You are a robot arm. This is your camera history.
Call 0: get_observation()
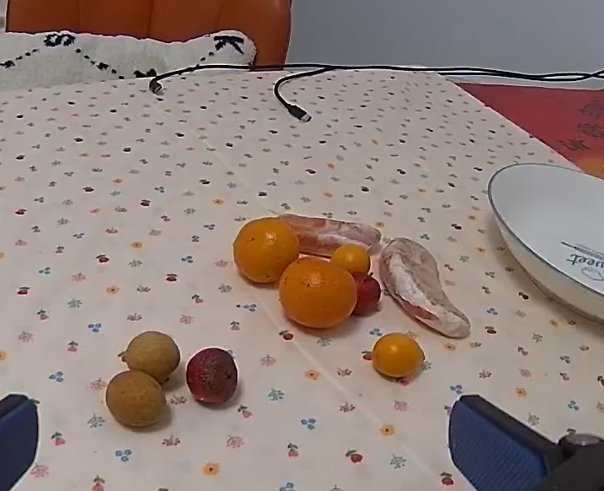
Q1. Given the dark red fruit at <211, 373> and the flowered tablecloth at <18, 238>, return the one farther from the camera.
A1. The flowered tablecloth

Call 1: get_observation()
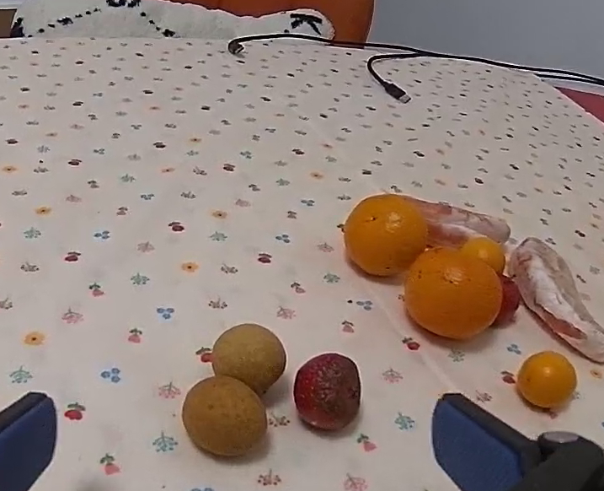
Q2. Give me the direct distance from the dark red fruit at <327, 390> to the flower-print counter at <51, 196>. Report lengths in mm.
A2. 178mm

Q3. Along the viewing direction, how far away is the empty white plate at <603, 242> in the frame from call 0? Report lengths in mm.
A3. 488mm

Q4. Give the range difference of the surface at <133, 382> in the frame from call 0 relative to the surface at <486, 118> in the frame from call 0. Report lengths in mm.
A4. -442mm

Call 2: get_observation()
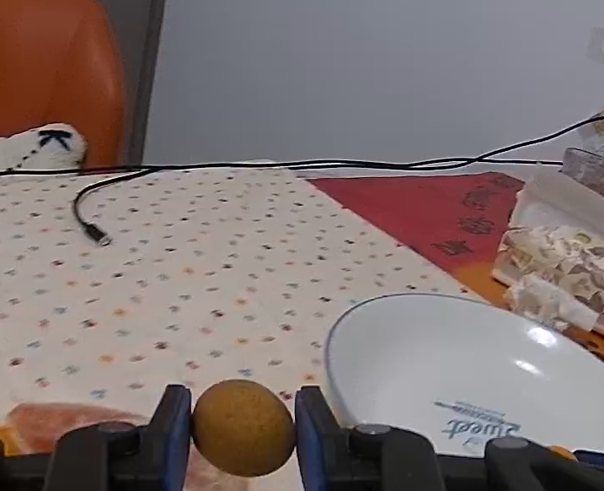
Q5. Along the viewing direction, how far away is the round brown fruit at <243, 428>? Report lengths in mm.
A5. 140mm

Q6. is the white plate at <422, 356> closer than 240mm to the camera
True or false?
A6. False

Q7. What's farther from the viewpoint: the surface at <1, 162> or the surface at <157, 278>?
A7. The surface at <1, 162>

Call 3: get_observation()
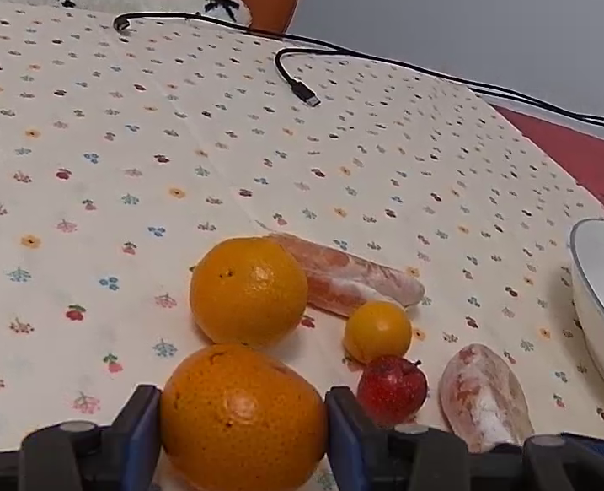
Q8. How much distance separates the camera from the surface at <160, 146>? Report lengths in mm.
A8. 313mm

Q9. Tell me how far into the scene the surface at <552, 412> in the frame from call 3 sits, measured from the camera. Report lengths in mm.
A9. 252mm

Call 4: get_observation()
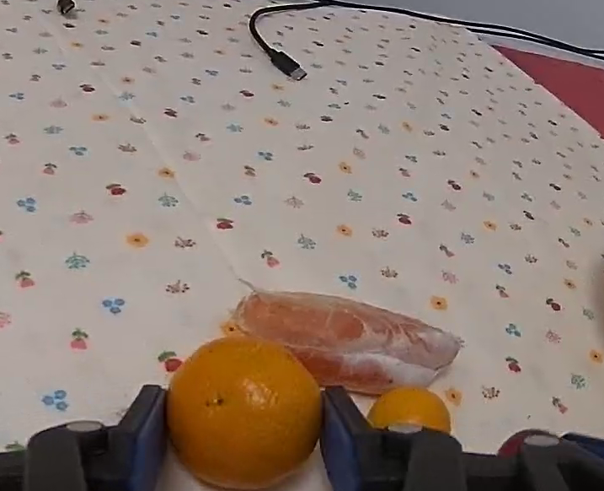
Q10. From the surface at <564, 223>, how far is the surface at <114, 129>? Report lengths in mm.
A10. 245mm

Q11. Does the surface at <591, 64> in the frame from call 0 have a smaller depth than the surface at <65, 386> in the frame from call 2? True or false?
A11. False

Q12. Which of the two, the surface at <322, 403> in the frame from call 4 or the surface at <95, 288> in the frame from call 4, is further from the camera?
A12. The surface at <95, 288> in the frame from call 4

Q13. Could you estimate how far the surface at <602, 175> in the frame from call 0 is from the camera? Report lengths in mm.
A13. 644mm

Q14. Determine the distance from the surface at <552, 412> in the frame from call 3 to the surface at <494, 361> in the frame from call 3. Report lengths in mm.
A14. 54mm

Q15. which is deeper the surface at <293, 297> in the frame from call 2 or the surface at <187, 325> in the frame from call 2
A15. The surface at <293, 297> in the frame from call 2

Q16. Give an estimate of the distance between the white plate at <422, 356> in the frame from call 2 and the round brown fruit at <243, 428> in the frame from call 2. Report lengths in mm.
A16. 265mm

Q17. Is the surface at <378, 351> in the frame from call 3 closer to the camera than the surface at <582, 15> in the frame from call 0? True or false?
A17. True

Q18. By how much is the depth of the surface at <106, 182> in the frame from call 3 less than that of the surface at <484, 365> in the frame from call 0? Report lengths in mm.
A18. 80mm

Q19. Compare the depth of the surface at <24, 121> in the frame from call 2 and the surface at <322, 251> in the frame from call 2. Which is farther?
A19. The surface at <24, 121> in the frame from call 2

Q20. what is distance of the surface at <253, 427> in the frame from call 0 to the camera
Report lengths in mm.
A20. 285mm

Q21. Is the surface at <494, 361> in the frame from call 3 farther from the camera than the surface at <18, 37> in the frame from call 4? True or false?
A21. False

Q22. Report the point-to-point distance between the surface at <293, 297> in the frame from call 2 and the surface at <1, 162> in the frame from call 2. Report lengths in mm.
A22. 535mm

